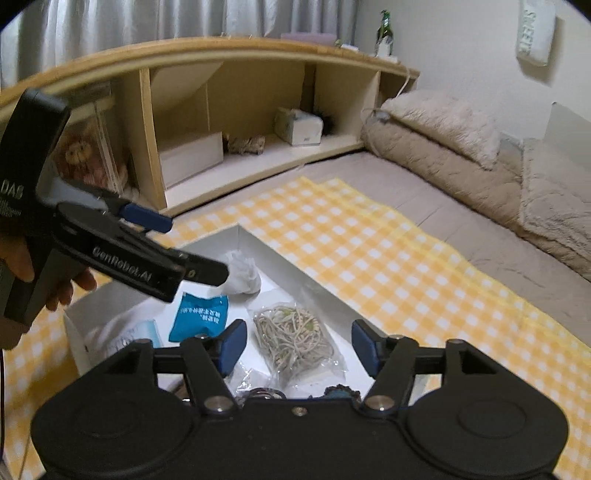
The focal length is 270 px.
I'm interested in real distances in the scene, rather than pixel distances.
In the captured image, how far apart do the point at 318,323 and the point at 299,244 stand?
0.162 metres

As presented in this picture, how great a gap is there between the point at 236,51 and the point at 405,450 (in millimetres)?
525

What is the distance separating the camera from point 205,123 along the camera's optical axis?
21.82 inches

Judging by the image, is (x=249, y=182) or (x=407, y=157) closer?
(x=249, y=182)

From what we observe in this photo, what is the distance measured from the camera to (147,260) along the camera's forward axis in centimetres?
12.6

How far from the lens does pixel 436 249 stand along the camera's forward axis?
47.2cm

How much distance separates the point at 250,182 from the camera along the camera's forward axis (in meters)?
0.558

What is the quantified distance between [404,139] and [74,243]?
2.672ft

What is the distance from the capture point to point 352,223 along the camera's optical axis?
0.500 meters

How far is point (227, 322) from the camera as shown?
0.314 metres

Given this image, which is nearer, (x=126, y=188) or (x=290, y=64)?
(x=126, y=188)

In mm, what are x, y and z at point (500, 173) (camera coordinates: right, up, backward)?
(565, 237, -612)

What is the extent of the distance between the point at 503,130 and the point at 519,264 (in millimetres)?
633

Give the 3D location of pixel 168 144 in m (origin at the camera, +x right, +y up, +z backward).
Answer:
(-0.280, 0.235, -0.492)

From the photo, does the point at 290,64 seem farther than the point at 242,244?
Yes

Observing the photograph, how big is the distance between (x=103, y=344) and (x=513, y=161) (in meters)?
1.036

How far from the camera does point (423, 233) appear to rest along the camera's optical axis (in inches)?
19.85

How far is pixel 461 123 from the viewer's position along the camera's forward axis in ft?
2.053

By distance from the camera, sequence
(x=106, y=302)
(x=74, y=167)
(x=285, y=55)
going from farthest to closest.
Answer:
(x=285, y=55)
(x=74, y=167)
(x=106, y=302)

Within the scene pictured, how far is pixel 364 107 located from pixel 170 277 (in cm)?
84.3

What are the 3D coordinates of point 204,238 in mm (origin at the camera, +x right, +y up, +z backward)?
(-131, 24, -348)

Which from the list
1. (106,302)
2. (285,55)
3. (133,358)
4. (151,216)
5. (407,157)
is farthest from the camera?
(407,157)

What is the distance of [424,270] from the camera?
430 mm
